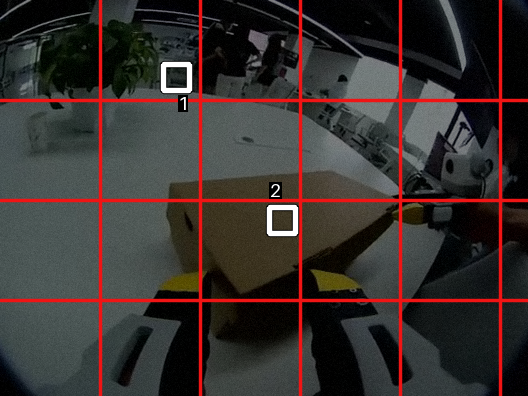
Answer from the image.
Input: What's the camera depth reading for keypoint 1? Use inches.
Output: Keypoint 1 sits about 94.7 in away.
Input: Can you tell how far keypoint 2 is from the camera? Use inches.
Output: That's 6.5 in.
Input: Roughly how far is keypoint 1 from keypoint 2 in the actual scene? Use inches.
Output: About 125.8 in apart.
